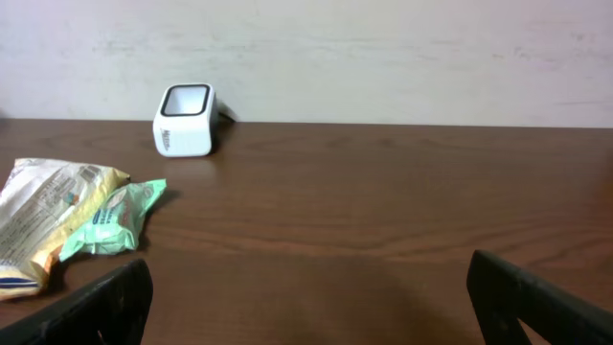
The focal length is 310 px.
- To get my fingers lined up with the yellow snack bag at column 56, row 191, which way and how far do I move sideways?
- Left: 0.269 metres
- Give me the side offset to the white barcode scanner at column 186, row 119, measured from the fingertips.
- Left: 0.181 metres
- What's the left-right separation from the fingertips to the green packet at column 107, row 235?
- Left: 0.194 metres
